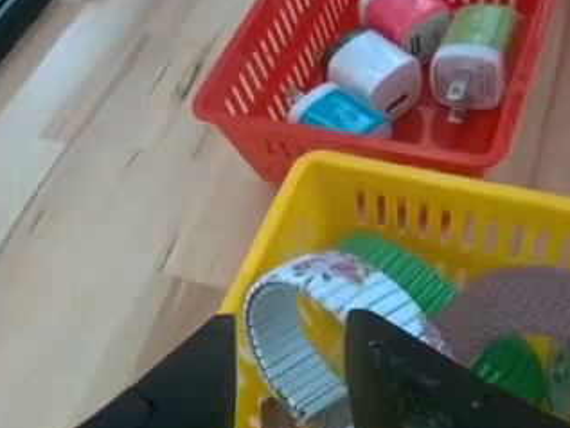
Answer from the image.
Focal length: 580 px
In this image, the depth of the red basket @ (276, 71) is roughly 0.264 meters.
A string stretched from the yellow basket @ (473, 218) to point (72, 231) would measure 0.185 meters.
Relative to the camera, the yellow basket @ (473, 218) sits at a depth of 0.183 meters.
